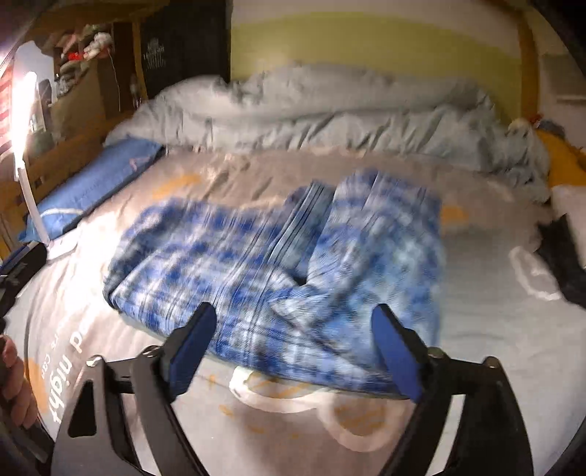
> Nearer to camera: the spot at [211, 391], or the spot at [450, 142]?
spot at [211, 391]
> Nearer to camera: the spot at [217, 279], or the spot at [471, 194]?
spot at [217, 279]
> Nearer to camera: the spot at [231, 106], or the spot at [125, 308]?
spot at [125, 308]
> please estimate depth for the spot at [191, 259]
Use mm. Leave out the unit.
242
